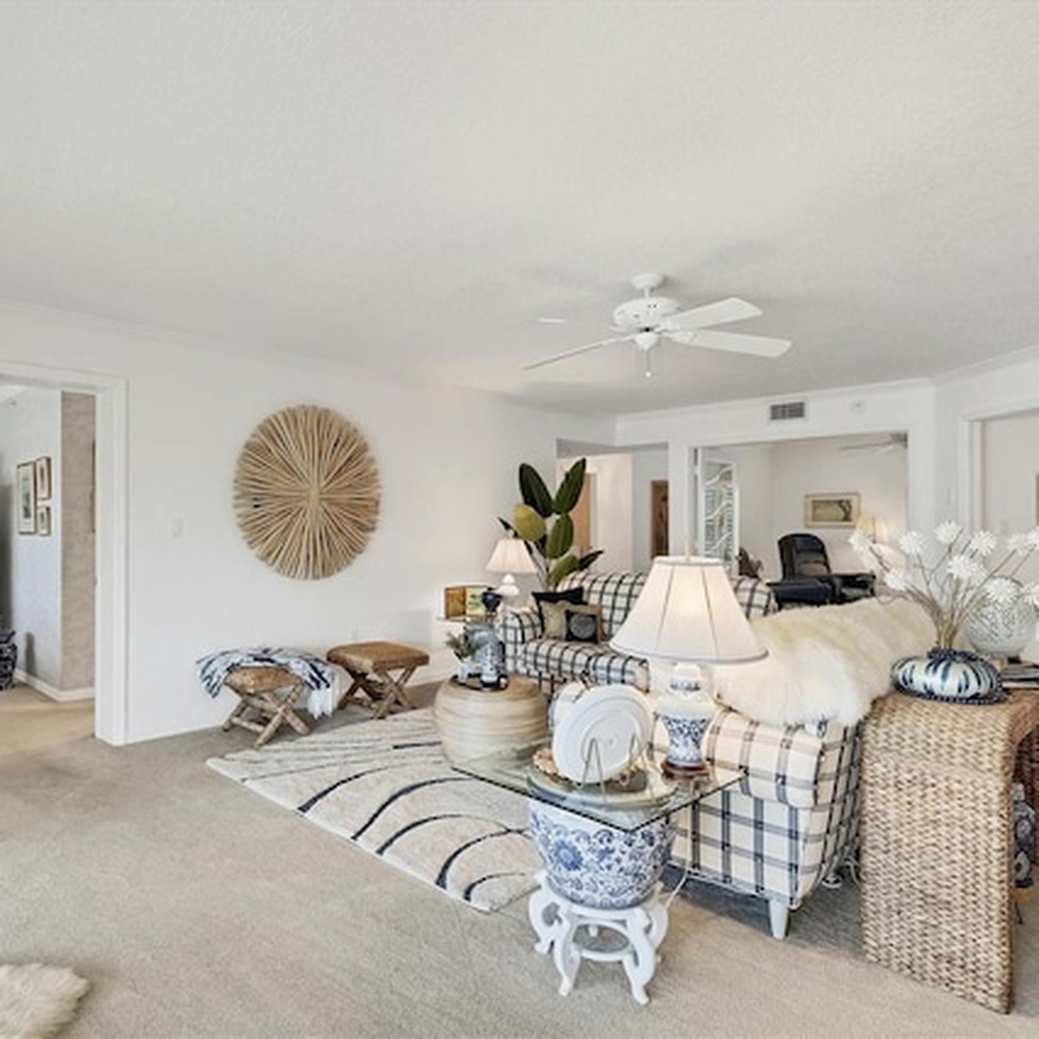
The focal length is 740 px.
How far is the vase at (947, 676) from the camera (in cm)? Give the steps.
Endpoints: (891, 671), (1002, 681)
Physical size ~ 33.8 cm
Size in the image = sqrt((1002 - 891)**2 + (681 - 671)**2) = 111 px
Depth = focal length * physical size / size in the image = 740 * 33.8 / 111 = 225.3 cm
